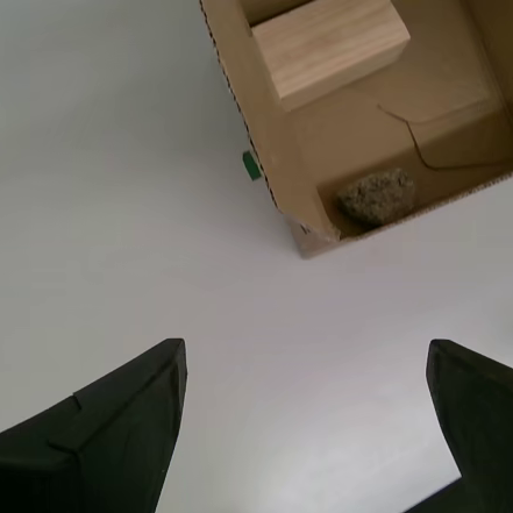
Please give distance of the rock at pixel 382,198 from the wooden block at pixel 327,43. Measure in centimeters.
12.9

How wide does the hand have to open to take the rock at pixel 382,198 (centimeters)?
4.2

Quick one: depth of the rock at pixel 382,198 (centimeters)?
37.7

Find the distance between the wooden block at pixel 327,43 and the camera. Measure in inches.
14.1

